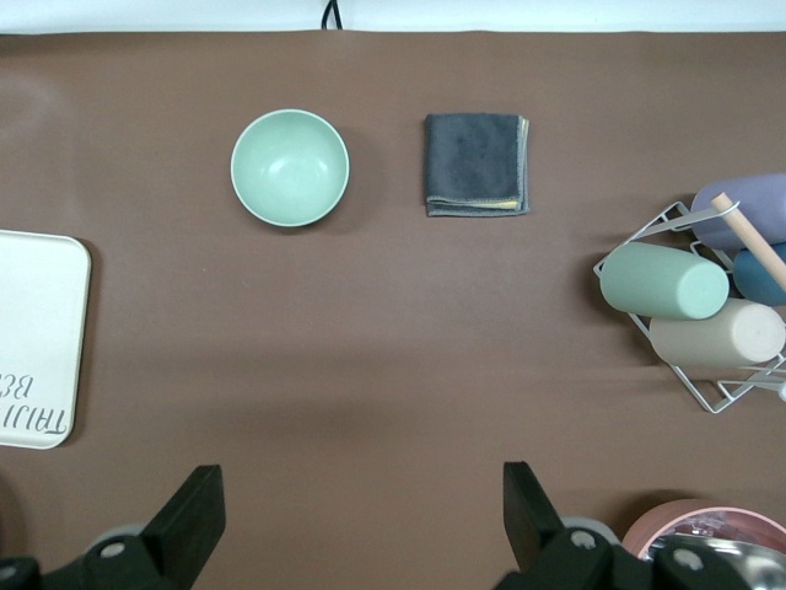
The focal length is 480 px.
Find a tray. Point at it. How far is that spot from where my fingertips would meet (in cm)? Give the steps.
Where the fingertips would meet: at (364, 470), depth: about 16.4 cm
Tray: at (44, 269), depth: about 59.2 cm
Forward = object depth - fingertip depth = 59.2 - 16.4 = 42.8 cm
Right of the fingertips: about -43.1 cm
Down from the fingertips: about -9.4 cm
Distance = sqrt(forward^2 + right^2 + down^2) = sqrt(42.8^2 + (-43.1)^2 + (-9.4)^2) = 61.5 cm
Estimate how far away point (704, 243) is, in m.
0.536
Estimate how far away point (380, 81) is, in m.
0.591
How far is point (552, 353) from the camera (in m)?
0.578
